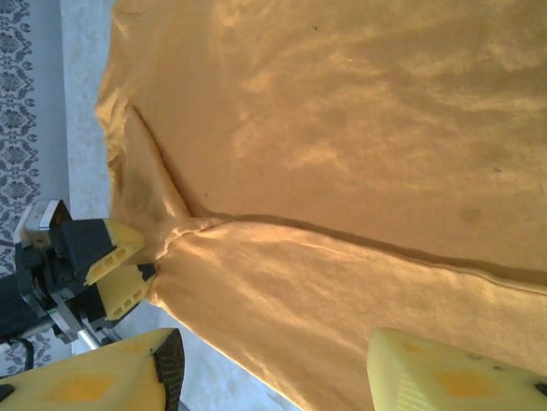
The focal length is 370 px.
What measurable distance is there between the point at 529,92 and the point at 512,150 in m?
0.023

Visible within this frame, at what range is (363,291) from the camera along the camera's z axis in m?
0.207

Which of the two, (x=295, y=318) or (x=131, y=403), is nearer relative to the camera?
(x=131, y=403)

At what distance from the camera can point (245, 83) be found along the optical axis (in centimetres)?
26.4

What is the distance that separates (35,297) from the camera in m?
0.285

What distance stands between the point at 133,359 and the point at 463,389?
0.064 m

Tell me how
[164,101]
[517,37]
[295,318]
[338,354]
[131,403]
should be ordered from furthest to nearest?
[164,101]
[295,318]
[338,354]
[517,37]
[131,403]

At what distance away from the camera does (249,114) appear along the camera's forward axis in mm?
264

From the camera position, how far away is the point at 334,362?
22.6cm

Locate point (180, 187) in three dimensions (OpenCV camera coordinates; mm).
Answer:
(-87, -17, 342)

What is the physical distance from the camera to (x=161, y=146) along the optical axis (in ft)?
1.192

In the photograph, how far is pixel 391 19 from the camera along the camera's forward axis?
0.180 metres

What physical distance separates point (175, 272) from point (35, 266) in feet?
0.390

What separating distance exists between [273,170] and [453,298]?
0.441ft

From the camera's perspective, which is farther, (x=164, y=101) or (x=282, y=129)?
(x=164, y=101)

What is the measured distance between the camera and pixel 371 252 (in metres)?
0.198

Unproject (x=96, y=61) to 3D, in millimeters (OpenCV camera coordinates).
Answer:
(-234, -191, 482)

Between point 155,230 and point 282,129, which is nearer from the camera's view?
point 282,129

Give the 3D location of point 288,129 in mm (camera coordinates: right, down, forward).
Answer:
(10, -49, 237)

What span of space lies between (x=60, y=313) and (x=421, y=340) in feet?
1.021

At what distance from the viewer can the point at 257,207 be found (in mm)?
267

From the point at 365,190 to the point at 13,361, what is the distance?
29.44 inches

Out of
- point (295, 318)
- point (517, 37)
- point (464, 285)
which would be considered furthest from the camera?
point (295, 318)
